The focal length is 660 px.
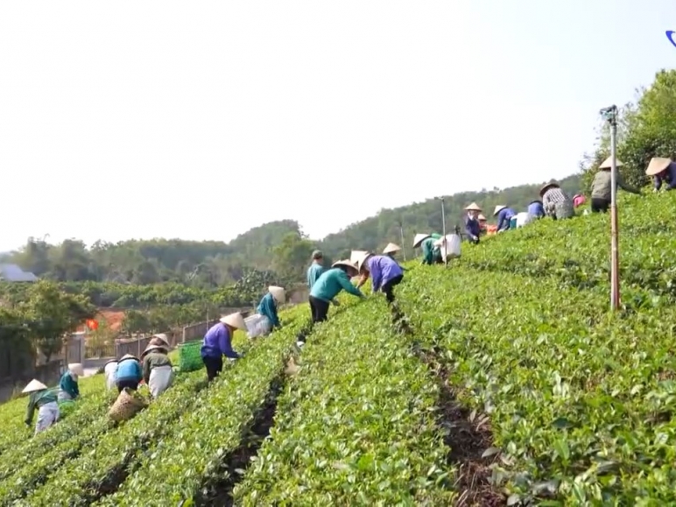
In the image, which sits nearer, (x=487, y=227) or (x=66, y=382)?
(x=66, y=382)

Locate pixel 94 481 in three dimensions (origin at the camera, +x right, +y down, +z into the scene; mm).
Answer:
(-2940, 2745, 7883)

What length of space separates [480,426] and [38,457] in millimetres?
8790

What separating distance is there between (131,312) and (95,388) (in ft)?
83.8

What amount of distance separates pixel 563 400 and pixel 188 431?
4.96 metres

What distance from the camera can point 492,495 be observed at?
416 centimetres

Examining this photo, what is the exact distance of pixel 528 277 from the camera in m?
10.3

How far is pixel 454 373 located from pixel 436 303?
3189 millimetres

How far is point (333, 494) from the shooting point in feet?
14.0

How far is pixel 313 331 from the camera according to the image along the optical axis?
10888mm

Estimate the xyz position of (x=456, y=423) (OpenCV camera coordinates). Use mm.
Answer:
(973, 1393, 5382)

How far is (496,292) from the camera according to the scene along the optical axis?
8905 mm

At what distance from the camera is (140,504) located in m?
5.88

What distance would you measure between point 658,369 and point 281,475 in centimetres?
287

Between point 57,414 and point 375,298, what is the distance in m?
8.21

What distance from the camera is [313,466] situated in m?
4.73

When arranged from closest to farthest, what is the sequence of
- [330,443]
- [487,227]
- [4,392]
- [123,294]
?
[330,443], [487,227], [4,392], [123,294]

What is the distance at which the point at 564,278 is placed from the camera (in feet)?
31.5

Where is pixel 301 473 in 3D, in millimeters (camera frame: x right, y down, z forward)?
(-268, 1619, 4826)

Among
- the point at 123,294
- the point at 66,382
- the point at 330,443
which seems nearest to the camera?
the point at 330,443

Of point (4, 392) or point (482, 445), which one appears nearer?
point (482, 445)

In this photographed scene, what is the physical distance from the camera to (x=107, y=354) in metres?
43.5

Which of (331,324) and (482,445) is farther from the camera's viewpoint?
(331,324)
